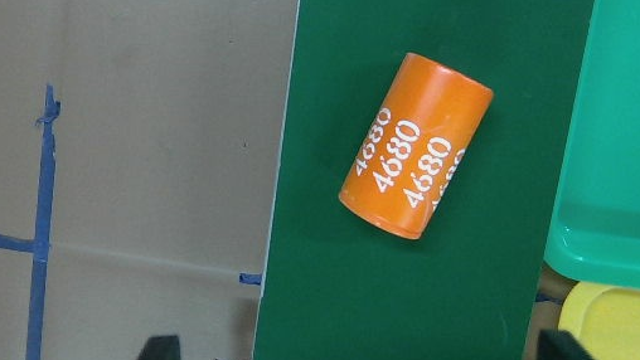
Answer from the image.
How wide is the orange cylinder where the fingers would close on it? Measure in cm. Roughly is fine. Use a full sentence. The orange cylinder has a width of 5 centimeters.
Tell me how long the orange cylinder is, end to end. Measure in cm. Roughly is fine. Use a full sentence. Along its longest axis, the orange cylinder measures 8 centimeters.
